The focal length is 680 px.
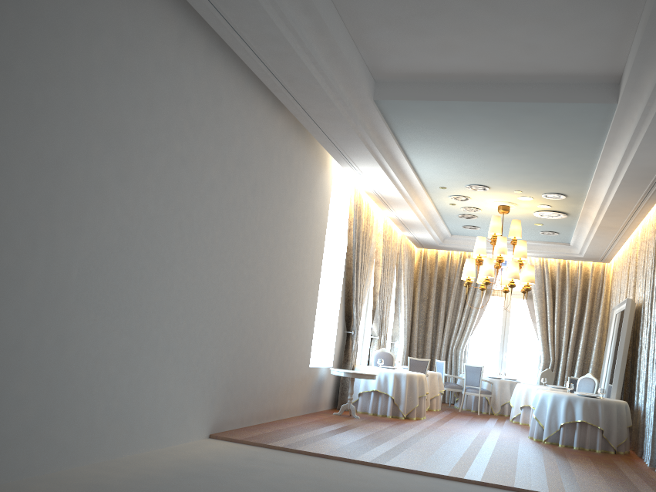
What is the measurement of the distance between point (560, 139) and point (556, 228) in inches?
247

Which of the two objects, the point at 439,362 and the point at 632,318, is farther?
the point at 439,362

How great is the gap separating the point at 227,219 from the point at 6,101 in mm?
3469

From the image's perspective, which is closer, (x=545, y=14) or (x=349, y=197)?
(x=545, y=14)

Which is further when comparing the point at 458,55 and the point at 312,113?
the point at 312,113

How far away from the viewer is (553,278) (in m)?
17.9

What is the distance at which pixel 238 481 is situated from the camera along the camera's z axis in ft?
18.7

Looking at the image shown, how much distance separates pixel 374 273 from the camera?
49.1 ft

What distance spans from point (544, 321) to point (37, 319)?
14.8m

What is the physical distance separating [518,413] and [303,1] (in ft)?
35.7

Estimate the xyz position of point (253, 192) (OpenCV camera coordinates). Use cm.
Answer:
(-91, -66, 845)

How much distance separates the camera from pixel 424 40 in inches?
294

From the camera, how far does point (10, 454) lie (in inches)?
188

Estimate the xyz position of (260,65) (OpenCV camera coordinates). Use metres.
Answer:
(-0.72, -1.94, 7.43)

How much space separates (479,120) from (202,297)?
434 centimetres

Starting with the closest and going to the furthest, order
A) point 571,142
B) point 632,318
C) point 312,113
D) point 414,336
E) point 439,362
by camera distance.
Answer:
point 312,113 → point 571,142 → point 632,318 → point 439,362 → point 414,336

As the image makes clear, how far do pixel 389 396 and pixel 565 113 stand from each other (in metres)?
6.15

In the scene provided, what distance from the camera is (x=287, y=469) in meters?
6.48

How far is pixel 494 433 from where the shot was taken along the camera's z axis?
11825mm

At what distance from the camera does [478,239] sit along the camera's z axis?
1323 centimetres

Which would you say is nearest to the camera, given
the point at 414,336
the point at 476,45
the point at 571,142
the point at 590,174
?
the point at 476,45

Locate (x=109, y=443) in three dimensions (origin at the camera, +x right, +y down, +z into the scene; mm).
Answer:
(-1889, 1706, 5901)

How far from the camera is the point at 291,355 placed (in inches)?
403
